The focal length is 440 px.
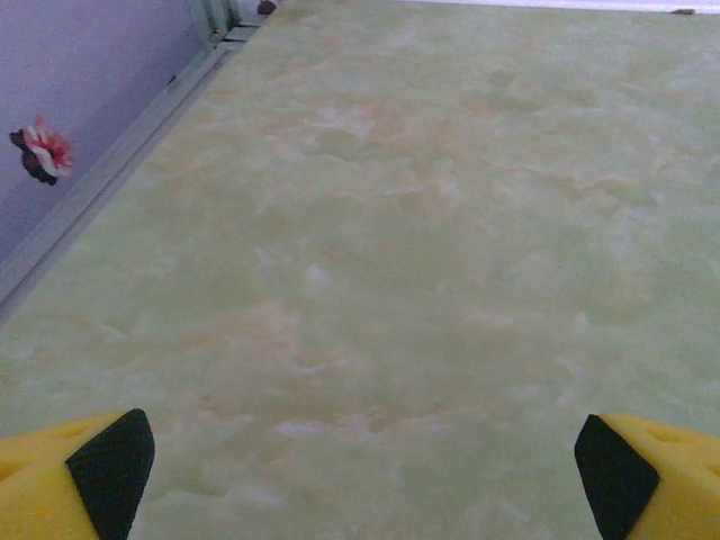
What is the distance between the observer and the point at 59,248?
0.232m

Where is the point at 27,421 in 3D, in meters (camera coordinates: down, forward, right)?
(0.059, 0.169, -0.129)

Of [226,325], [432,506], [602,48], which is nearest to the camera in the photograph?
[432,506]

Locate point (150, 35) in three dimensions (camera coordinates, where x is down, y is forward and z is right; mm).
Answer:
(-199, 371, -178)

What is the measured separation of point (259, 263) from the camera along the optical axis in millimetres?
212

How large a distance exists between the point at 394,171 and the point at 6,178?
0.807 ft

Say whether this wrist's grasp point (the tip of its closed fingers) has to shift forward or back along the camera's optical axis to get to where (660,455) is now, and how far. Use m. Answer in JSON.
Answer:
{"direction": "back", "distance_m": 0.023}

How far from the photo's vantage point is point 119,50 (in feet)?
1.129

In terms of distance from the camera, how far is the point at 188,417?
6.57 inches

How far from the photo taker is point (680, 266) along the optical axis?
0.197m

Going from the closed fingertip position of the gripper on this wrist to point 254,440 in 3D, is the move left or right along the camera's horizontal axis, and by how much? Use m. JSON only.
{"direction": "left", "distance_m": 0.039}

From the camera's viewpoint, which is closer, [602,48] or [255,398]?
[255,398]

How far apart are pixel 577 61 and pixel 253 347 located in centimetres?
29.9

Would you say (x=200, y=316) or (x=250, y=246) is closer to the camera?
(x=200, y=316)

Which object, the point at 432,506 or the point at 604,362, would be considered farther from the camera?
the point at 604,362

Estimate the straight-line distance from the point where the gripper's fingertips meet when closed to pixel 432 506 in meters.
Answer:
0.071

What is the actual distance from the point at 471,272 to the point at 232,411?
0.118m

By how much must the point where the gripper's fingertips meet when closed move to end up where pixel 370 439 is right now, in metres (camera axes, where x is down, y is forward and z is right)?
(0.031, 0.063, 0.003)

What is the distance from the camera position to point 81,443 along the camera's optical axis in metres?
0.076

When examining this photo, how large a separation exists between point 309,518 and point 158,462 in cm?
5.9

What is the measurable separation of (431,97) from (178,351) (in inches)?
8.78

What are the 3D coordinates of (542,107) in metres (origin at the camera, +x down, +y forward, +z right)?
(-0.103, 0.279, 0.116)

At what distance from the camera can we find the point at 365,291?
198mm

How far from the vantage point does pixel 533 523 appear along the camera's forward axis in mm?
139

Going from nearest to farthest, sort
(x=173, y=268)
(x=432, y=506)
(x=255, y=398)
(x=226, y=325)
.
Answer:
(x=432, y=506), (x=255, y=398), (x=226, y=325), (x=173, y=268)

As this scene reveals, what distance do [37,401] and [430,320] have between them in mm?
162

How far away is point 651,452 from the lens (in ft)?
0.245
